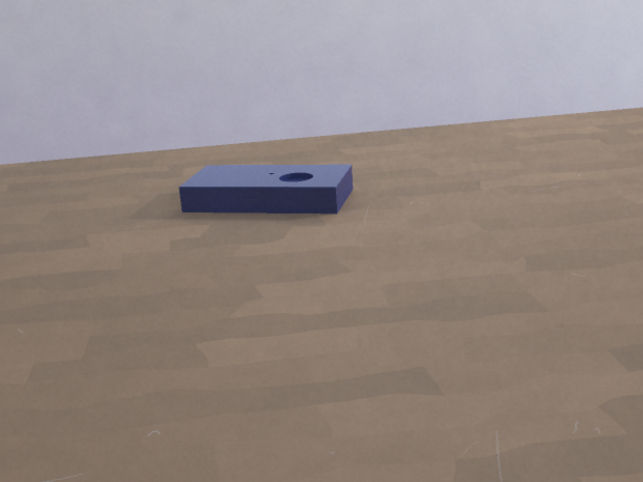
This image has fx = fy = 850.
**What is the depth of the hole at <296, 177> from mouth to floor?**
5 mm

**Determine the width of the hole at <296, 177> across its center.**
26 mm

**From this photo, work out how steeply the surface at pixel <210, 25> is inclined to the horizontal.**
90°

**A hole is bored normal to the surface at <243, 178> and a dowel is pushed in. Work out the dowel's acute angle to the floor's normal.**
0°

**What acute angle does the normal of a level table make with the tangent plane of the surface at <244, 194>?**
0°

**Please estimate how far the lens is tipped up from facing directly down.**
70°

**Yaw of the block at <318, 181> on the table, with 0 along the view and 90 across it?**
76°

